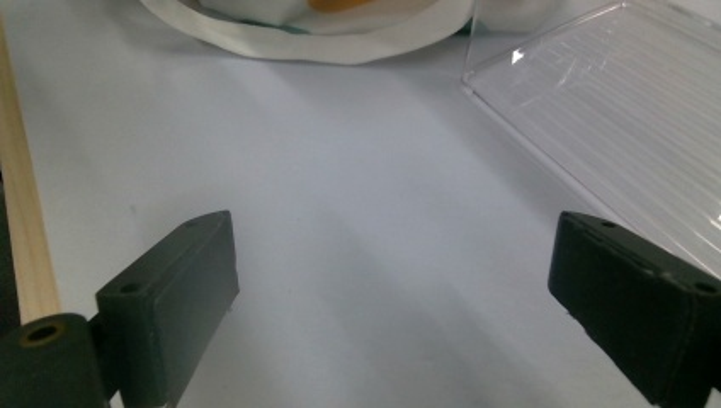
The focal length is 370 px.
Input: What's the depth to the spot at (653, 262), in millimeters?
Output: The camera is 70 millimeters from the spot at (653, 262).
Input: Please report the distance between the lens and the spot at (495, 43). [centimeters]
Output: Close to 21.4 centimeters.
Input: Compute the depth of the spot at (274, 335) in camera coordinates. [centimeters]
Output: Close to 13.5 centimeters.
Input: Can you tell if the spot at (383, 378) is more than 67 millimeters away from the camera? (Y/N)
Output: Y
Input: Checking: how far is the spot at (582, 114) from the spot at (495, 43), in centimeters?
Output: My estimate is 6.5 centimeters.
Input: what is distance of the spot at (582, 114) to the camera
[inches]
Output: It's 7.3 inches away.
